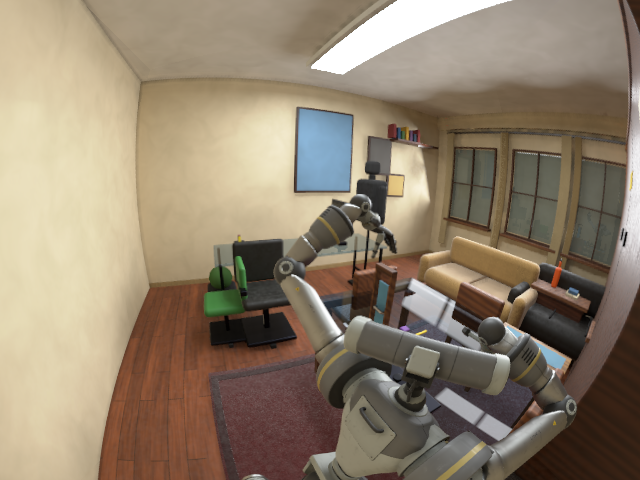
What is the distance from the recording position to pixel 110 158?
1826 mm

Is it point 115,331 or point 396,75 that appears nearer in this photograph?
point 115,331

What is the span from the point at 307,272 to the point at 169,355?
2566 mm

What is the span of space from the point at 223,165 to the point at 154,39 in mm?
1954

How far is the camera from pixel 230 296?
228.6 cm

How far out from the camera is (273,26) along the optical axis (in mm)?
1650

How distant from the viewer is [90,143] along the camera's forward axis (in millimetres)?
1363

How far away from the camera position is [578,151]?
2.006 m

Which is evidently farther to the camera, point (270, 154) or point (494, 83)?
point (270, 154)

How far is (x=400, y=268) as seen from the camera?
4.377m

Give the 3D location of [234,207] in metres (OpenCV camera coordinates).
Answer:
(-1.217, -0.463, 3.420)

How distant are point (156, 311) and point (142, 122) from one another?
8.214 ft

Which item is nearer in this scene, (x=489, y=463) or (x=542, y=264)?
(x=489, y=463)

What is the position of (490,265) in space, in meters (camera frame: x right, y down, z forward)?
(2.227, 0.333, 2.751)

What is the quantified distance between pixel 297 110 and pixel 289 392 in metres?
3.497

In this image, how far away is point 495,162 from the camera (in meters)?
3.474

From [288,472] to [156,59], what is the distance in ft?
12.689

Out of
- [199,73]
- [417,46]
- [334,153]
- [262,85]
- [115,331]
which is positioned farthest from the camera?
[334,153]

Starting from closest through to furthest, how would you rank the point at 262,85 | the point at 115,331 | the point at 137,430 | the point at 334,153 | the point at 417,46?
the point at 137,430 → the point at 115,331 → the point at 417,46 → the point at 262,85 → the point at 334,153

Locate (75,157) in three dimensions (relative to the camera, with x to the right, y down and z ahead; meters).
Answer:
(-1.808, -0.610, 1.155)

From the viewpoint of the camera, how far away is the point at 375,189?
3074 mm

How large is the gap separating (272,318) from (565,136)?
468.9 cm

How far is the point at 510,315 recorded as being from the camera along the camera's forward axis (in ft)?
6.605
